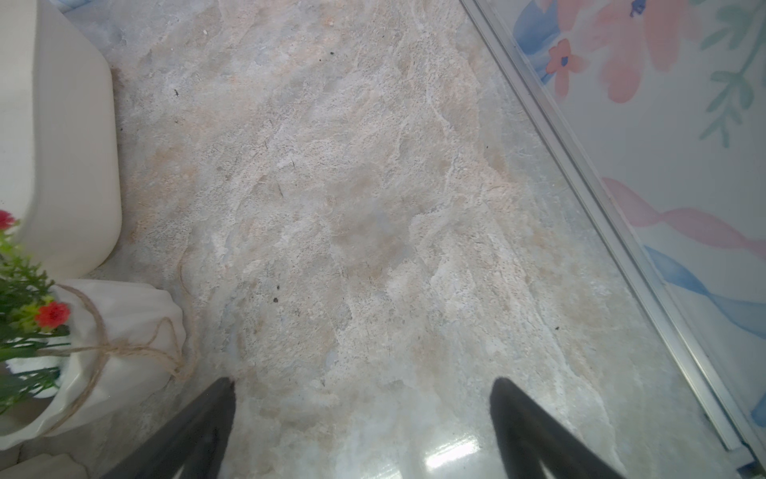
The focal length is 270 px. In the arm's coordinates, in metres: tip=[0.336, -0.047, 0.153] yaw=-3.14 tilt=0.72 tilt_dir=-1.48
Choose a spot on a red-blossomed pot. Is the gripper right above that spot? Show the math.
Red-blossomed pot: at (131, 305)
Spot straight below the gripper: (380, 347)
Error right in the image ≈ -0.189 m
Error up in the image ≈ 0.029 m
Image right, in the arm's axes = (cos(yaw), sin(yaw)) = (cos(-3.14), sin(-3.14)) = (-1.000, -0.002)
Image up, in the arm's axes = (-sin(yaw), cos(yaw)) = (0.002, -1.000)
Move = error right · image right + error up · image up = -0.189 · (-1.000, -0.002) + 0.029 · (0.002, -1.000) = (0.189, -0.029) m
Target = tip + move = (0.336, -0.047) + (0.189, -0.029) = (0.525, -0.076) m
Length of the move = √(0.189² + (-0.029)²) = 0.191 m
Lined up (within 0.02 m)? 0.191 ≥ 0.02, so no
